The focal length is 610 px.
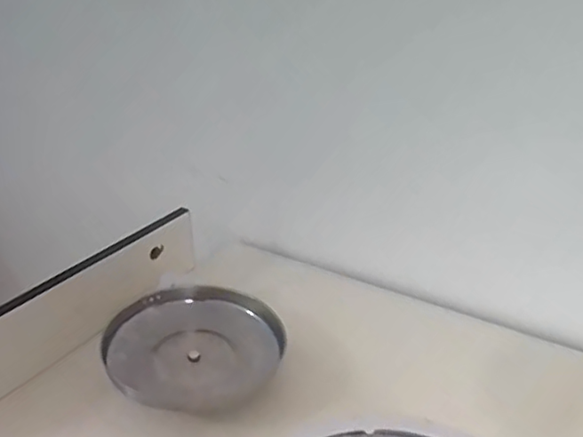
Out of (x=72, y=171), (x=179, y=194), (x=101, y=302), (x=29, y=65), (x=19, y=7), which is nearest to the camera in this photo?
(x=101, y=302)

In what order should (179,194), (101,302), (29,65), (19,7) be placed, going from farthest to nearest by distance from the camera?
(179,194)
(29,65)
(19,7)
(101,302)

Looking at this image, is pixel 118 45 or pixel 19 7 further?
pixel 118 45

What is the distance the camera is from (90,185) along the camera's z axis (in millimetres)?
1485

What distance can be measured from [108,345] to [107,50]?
853 mm

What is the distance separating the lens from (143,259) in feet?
2.53

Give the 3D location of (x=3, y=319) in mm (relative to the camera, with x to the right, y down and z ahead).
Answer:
(-290, 101, 618)

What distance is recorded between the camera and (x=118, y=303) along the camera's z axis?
74.3 cm

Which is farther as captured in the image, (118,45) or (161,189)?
(161,189)

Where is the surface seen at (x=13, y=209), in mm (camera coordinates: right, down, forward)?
(-628, -21, 1391)

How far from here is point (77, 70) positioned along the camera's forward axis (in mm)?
1337

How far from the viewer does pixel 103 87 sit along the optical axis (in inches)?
54.64

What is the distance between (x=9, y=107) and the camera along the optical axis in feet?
4.36

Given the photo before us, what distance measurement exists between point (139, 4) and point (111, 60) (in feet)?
0.44

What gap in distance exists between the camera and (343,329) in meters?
0.76

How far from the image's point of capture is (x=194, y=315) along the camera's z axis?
0.70 meters

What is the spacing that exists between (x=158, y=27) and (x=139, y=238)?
0.79m

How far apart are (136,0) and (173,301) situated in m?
0.84

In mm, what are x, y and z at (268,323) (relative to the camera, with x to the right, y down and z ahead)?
(-25, 117, 684)

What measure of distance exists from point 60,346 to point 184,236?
217 mm

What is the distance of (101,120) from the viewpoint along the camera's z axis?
1.42 meters

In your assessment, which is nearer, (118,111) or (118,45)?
(118,45)

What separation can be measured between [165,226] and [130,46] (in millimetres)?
702
